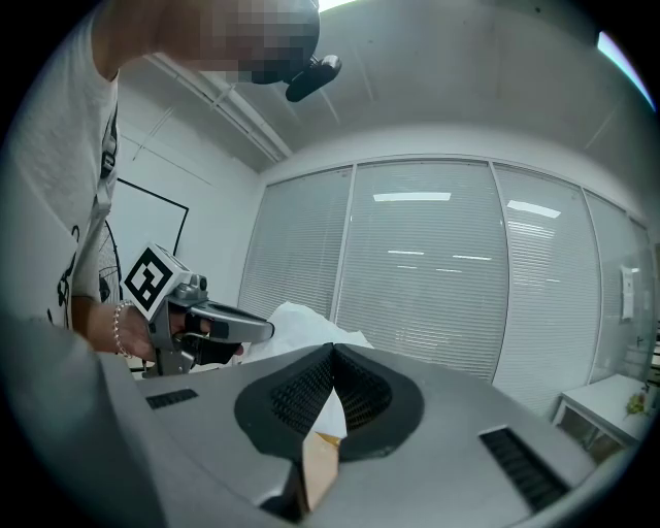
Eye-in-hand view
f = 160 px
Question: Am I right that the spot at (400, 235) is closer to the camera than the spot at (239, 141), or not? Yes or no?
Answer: Yes.

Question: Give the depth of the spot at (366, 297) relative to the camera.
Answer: 103.7cm.

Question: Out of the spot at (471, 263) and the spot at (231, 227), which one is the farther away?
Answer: The spot at (231, 227).

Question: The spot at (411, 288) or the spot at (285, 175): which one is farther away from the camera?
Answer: The spot at (285, 175).

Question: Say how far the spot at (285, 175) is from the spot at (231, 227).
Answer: 92.9cm.

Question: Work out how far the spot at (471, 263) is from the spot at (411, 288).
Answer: 42.5cm.

